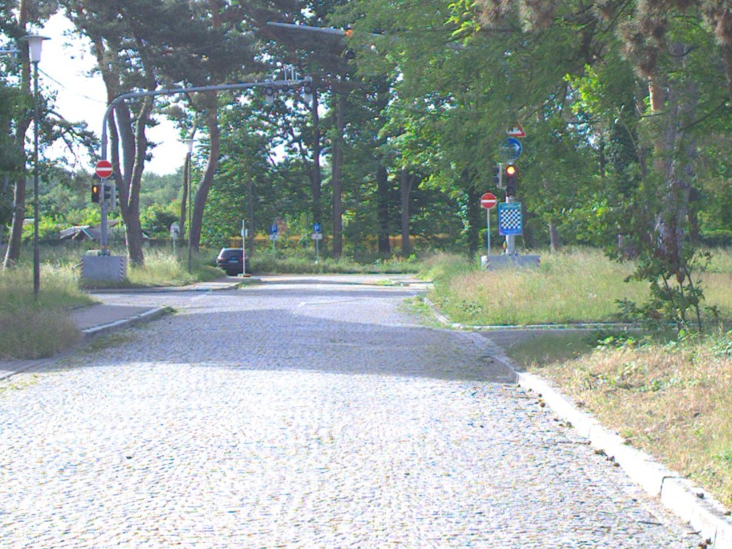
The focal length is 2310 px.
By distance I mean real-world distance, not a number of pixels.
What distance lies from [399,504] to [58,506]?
197 centimetres

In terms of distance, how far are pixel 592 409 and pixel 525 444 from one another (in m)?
2.38

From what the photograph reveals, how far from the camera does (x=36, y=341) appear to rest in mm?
31944

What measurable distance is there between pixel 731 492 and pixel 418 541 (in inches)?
98.8

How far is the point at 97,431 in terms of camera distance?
18321 millimetres

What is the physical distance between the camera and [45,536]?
11.9 m

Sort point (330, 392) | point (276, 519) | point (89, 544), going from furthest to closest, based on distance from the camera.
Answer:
point (330, 392), point (276, 519), point (89, 544)

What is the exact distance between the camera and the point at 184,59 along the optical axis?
262 ft

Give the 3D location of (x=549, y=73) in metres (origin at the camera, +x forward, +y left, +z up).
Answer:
(30.69, -2.44, 2.65)

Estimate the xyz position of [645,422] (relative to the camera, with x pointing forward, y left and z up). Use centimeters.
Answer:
(1758, -213, -112)

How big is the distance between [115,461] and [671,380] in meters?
7.15

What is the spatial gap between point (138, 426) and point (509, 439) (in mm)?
3111

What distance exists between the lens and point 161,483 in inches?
566

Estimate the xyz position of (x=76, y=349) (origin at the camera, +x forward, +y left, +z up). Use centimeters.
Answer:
(3269, 410, -105)

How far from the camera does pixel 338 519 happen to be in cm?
1266

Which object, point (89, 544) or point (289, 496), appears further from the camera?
point (289, 496)

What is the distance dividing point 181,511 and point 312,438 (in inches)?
186

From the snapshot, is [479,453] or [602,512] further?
[479,453]

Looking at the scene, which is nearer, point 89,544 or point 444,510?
point 89,544

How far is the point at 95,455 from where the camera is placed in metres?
16.5

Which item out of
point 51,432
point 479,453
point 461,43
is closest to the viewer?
point 479,453

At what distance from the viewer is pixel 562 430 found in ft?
62.5

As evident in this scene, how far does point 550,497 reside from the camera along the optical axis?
1392 cm
